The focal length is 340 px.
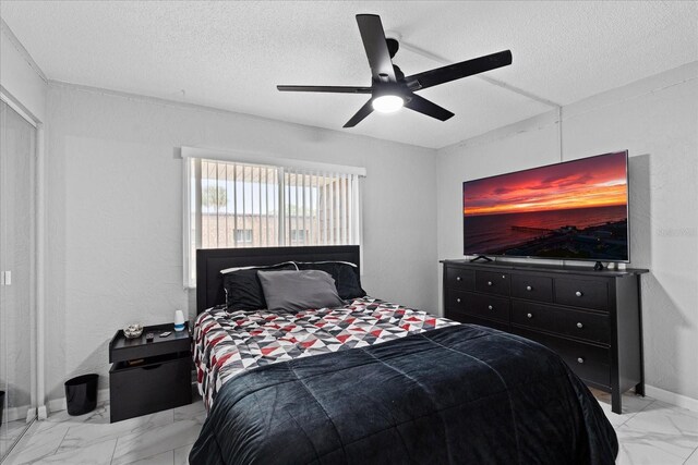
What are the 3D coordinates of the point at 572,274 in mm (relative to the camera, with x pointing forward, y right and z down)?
(2729, 1792, 342)

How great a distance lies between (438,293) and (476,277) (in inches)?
46.2

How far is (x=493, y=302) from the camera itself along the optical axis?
11.1 ft

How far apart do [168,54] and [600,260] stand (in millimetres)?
3692

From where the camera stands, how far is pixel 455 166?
4.49m

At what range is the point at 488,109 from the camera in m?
3.37

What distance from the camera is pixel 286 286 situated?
287 cm

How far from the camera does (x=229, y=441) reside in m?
1.20

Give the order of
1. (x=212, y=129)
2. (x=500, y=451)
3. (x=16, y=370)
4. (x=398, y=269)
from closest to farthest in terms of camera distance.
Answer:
(x=500, y=451)
(x=16, y=370)
(x=212, y=129)
(x=398, y=269)

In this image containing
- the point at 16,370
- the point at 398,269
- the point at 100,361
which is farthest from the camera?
the point at 398,269

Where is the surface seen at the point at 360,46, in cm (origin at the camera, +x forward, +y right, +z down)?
(224, 8, -123)

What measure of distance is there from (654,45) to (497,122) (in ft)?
4.97

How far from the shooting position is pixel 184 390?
2.61 meters

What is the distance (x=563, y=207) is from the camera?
312cm

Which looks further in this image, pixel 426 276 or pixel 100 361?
pixel 426 276

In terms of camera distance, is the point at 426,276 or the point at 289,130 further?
the point at 426,276

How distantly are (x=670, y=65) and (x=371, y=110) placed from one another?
230cm

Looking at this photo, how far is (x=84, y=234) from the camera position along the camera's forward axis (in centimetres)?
271

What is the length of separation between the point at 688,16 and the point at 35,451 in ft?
15.5

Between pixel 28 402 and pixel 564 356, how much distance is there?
4.07 meters

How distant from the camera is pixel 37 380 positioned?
2.49 metres

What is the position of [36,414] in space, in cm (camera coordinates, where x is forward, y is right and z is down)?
(247, -227, 132)

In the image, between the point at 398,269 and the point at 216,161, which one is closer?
the point at 216,161
